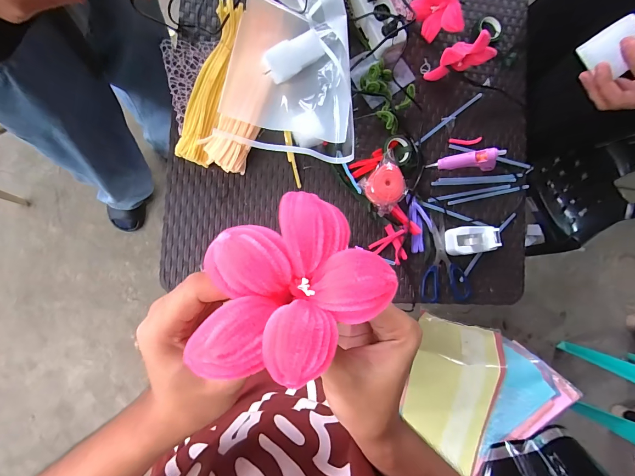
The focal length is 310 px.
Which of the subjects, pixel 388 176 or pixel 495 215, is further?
pixel 495 215

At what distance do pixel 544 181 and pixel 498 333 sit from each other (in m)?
0.552

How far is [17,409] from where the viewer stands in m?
1.146

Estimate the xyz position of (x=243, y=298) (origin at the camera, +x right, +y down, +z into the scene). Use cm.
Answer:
(-3.9, 3.2, 16.3)

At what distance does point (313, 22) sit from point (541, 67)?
1.775 ft

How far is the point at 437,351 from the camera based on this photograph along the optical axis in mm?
1081

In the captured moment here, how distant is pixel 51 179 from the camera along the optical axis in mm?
1178

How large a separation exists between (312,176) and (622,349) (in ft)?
6.256

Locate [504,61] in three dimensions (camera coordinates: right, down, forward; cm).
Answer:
(40.6, -38.5, 67.5)

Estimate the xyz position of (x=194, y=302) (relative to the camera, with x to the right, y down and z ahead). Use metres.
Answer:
(-0.068, 0.036, 0.173)

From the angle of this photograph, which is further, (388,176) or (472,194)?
(472,194)

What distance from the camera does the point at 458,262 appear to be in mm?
655

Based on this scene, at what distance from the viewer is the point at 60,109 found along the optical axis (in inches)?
20.13

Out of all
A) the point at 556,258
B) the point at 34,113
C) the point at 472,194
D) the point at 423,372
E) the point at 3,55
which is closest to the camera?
the point at 3,55

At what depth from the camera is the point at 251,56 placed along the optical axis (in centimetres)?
54.9

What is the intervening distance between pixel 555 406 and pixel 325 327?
1.189m

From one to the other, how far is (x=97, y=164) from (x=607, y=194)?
1.563 meters

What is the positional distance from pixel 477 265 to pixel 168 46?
724mm

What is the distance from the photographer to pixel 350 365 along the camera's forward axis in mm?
199

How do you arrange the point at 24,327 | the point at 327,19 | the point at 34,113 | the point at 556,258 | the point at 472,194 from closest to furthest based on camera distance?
the point at 34,113 → the point at 327,19 → the point at 472,194 → the point at 24,327 → the point at 556,258

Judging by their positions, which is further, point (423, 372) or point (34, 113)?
point (423, 372)

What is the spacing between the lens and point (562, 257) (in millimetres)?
1503

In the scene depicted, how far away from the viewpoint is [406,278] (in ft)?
2.039
